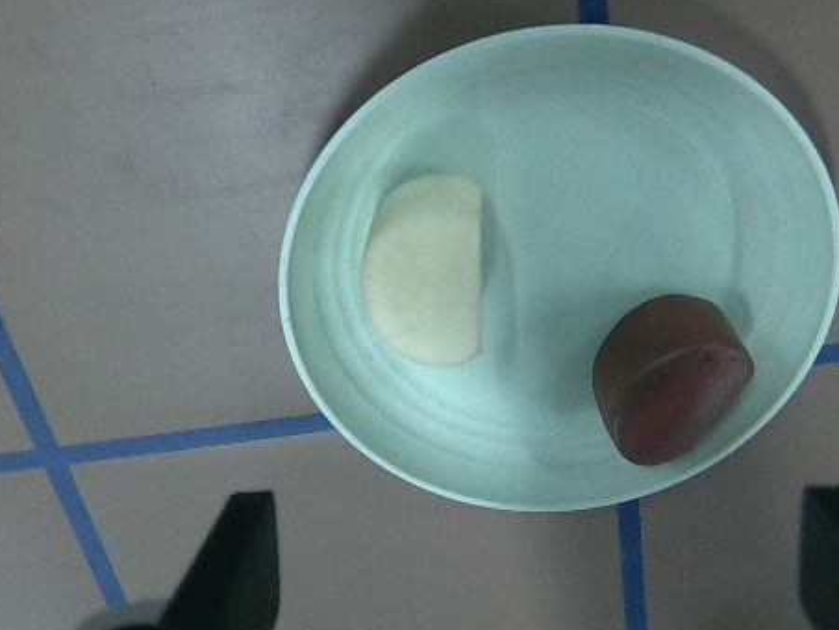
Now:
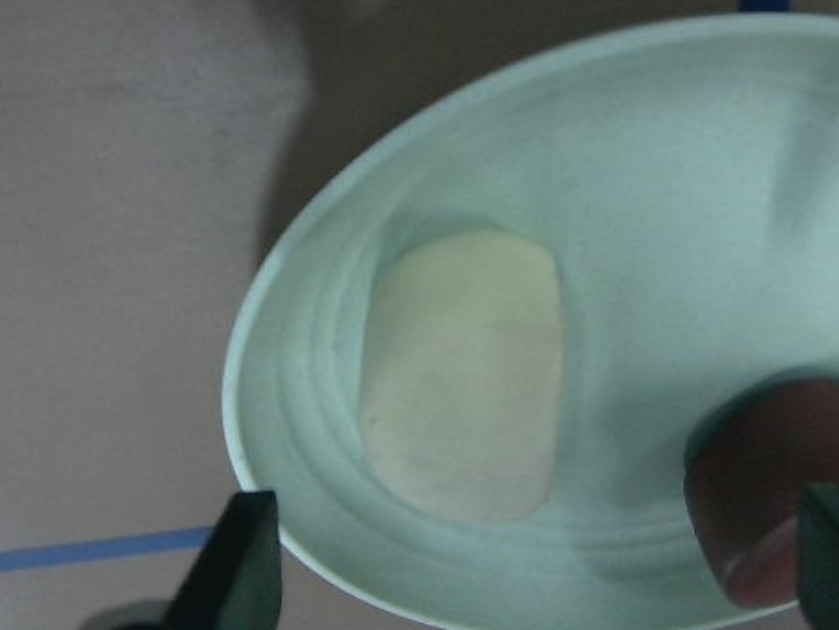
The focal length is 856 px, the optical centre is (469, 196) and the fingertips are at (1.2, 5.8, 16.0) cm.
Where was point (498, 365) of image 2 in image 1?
[442, 237]
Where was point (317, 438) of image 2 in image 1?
[337, 329]
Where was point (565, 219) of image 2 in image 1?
[491, 171]
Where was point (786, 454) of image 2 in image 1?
[648, 334]
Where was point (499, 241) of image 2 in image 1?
[447, 177]
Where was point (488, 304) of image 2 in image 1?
[436, 204]
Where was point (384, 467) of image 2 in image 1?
[376, 312]
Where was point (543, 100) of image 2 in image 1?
[469, 90]
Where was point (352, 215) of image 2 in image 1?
[359, 159]
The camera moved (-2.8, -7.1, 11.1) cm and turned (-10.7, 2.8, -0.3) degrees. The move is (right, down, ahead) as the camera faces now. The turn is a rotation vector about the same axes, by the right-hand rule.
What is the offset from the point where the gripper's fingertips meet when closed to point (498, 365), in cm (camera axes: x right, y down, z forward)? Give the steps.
In image 1: (442, 237)
Lens distortion: small
With the camera's turn undone = (442, 237) rotated by (10.7, -2.8, 0.3) degrees = (400, 76)
Disparity in y = 76 - 365 = -289 px
Pixels from centre = 76 - 196 = -120 px
Depth = (focal length · move down - pixels from centre · move ahead) / disparity = (856 · (-7.1) - (-120) · 11.1) / (-289) = (-6077.6 - (-1332)) / (-289) = -4745.6 / (-289) = 16.4 cm
Right of the camera = (x - centre x) · depth / focal length = (498 - 469) · 16.4 / 856 = 0.6 cm
Down from the camera = (y - centre y) · depth / focal length = (365 - 196) · 16.4 / 856 = 3.2 cm
Offset = (right, down, depth) - fingertips = (0.6, 3.2, 16.4) - (1.2, 5.8, 16.0) = (-0.6, -2.6, 0.4) cm
If I closed now, would that point be between the fingertips? no
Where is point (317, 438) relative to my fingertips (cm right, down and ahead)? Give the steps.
In image 1: (337, 329)
Lens distortion: small
With the camera's turn undone = (337, 329) rotated by (10.7, -2.8, 0.3) degrees = (295, 168)
Disparity in y = 168 - 438 = -270 px
Pixels from centre = 168 - 196 = -28 px
Depth = (focal length · move down - pixels from centre · move ahead) / disparity = (856 · (-7.1) - (-28) · 11.1) / (-270) = (-6077.6 - (-310.8)) / (-270) = -5766.8 / (-270) = 21.4 cm
Right of the camera = (x - centre x) · depth / focal length = (317 - 469) · 21.4 / 856 = -3.8 cm
Down from the camera = (y - centre y) · depth / focal length = (438 - 196) · 21.4 / 856 = 6.0 cm
Offset = (right, down, depth) - fingertips = (-3.8, 6.0, 21.4) - (1.2, 5.8, 16.0) = (-5.0, 0.2, 5.4) cm
If I closed now, would that point be between the fingertips? no
